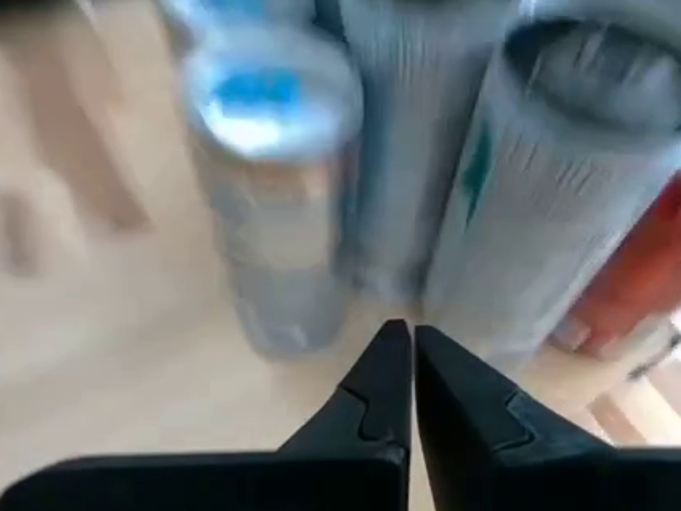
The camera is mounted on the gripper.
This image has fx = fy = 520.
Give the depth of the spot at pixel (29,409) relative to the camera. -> about 23.3 cm
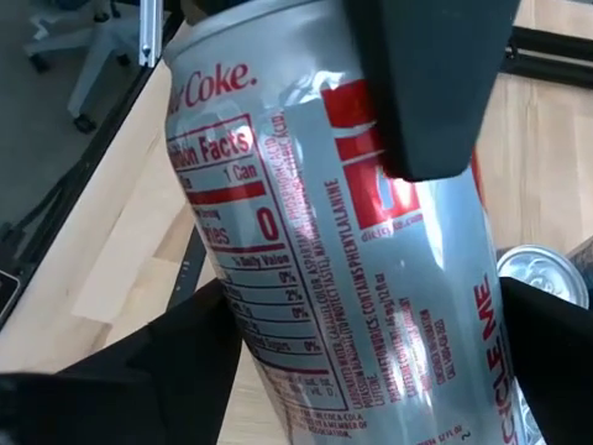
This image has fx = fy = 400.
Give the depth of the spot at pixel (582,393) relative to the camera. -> about 6.6 cm
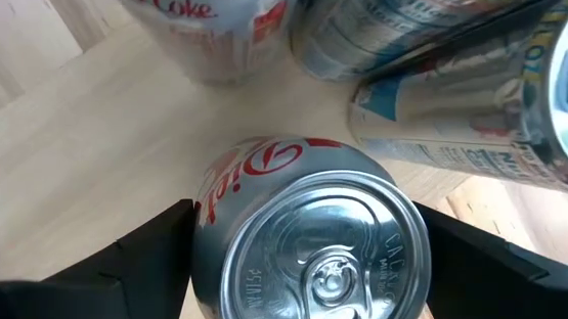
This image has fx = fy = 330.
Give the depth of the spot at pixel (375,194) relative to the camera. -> about 7.5 cm
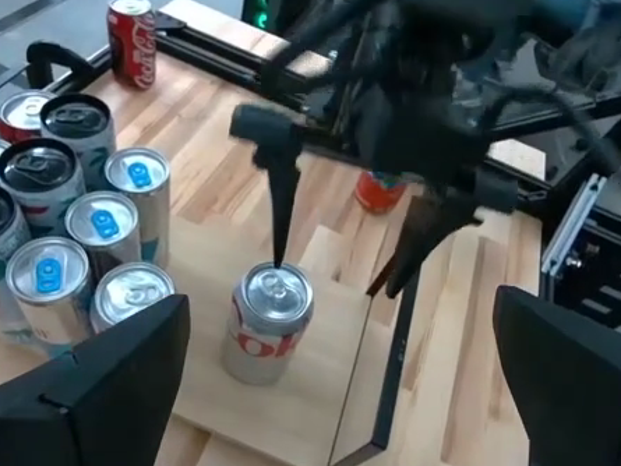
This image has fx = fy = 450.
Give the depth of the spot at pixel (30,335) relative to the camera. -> about 37.1 cm
